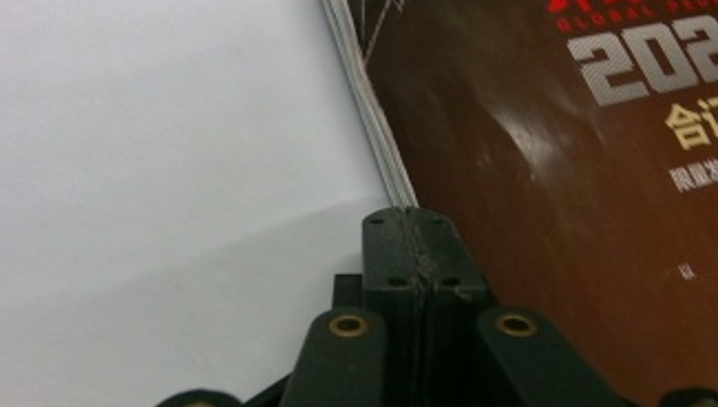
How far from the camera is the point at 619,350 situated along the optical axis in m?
0.107

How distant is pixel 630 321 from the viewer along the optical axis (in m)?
0.111

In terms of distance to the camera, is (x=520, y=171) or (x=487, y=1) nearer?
(x=520, y=171)

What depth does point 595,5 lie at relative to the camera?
0.155m

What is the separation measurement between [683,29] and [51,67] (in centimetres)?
19.2

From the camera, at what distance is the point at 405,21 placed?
0.132 meters

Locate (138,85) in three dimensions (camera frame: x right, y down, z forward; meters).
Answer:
(-0.056, -0.030, 0.123)

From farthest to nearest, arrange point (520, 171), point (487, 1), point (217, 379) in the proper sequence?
point (487, 1)
point (520, 171)
point (217, 379)

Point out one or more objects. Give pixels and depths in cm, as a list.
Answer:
- book (608,136): 13.5 cm

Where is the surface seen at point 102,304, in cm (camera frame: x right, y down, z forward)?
(-5.4, 2.1, 10.1)

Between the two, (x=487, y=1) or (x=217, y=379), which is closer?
(x=217, y=379)

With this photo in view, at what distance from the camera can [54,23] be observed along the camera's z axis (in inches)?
4.90

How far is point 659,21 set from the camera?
0.523 ft

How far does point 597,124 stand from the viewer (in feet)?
0.444

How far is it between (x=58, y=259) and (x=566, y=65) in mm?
142

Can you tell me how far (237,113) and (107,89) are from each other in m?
0.032

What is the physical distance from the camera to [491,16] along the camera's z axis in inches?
5.59
